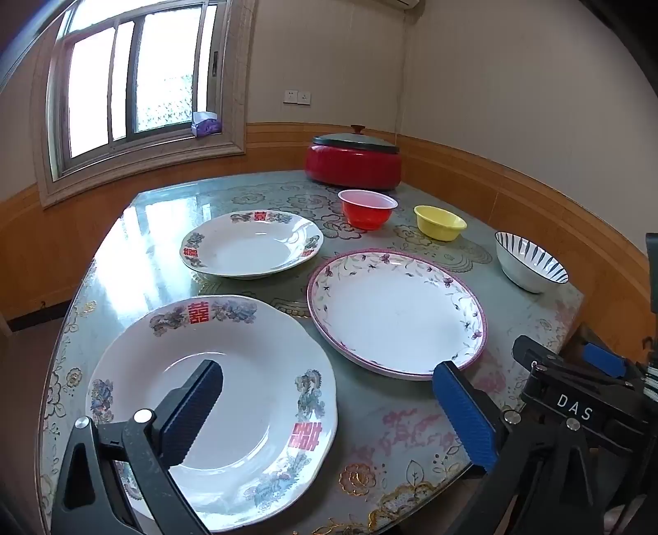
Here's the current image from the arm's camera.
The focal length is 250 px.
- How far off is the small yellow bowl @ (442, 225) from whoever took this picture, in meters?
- 0.439 meters
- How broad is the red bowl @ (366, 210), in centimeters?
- 9.2 centimeters
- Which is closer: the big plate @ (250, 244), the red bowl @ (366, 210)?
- The big plate
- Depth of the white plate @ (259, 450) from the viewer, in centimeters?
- 14.5 centimeters
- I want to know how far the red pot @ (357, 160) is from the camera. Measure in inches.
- 25.9 inches
